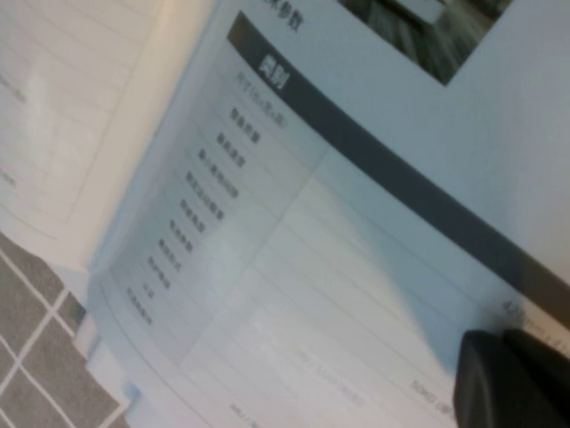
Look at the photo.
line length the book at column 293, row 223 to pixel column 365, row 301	1.1 in
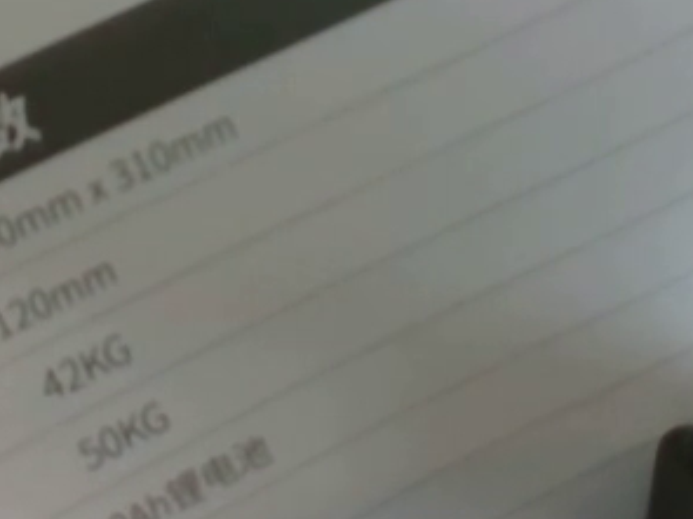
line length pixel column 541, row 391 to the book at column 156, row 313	1.6 in
